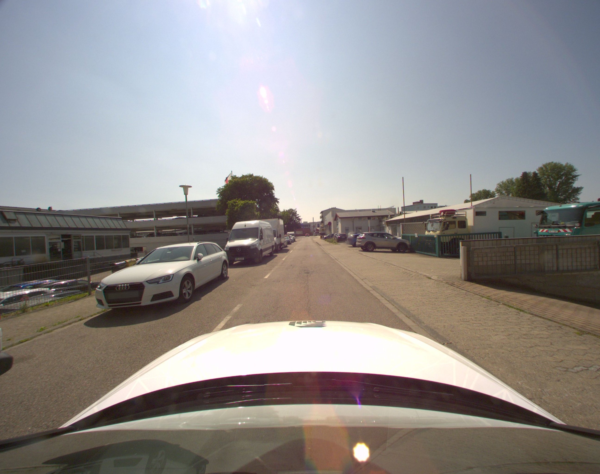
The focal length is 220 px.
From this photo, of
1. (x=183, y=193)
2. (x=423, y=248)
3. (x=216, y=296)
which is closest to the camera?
(x=216, y=296)

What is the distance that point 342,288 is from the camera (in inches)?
264

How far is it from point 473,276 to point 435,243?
32.0ft

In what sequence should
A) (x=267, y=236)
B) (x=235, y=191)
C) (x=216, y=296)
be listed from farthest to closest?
(x=235, y=191)
(x=267, y=236)
(x=216, y=296)

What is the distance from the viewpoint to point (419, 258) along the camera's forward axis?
13921 mm

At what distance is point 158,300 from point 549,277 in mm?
10637

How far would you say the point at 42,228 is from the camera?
1003 inches

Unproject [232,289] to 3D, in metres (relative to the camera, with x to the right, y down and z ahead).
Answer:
(-2.31, 1.71, 7.22)

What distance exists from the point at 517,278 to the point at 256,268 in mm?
10198

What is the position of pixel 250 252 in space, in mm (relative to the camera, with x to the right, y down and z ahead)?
(-2925, 898, 12237)

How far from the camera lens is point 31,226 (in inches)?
972

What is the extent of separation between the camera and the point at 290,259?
49.5ft

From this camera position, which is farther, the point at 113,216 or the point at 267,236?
the point at 113,216

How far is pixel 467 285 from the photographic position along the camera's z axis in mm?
6171

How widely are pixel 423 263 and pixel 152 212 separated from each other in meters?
47.4

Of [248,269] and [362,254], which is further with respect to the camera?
[362,254]

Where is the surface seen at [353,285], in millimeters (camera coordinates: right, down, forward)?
(1560, 1542, 7074)

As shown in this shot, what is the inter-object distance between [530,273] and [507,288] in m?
1.07

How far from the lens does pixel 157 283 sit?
4.92 meters

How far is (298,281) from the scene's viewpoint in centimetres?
787

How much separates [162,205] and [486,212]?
47.8 metres

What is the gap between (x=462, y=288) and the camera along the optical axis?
5.79 meters
